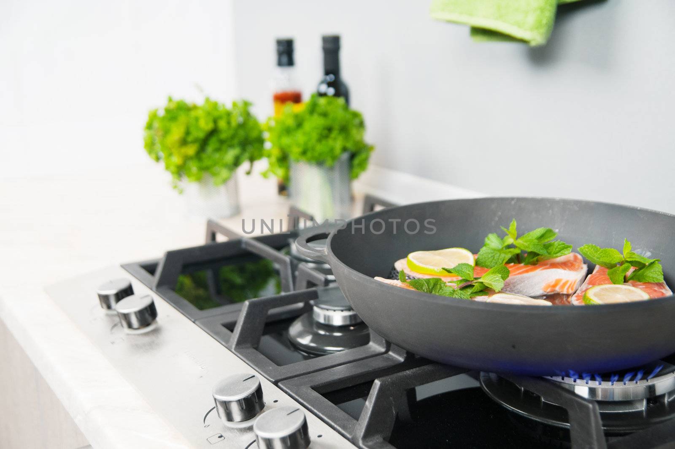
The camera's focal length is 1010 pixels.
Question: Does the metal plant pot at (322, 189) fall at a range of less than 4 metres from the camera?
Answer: yes

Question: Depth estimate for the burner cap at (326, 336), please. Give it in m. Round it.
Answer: 1.1 metres

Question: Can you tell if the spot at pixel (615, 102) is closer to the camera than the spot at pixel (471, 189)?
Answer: yes

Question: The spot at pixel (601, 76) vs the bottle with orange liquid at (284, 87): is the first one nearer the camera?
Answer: yes

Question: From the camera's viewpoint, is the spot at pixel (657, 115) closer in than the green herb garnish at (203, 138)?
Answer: yes

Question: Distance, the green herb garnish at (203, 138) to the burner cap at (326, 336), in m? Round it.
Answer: 0.5 metres

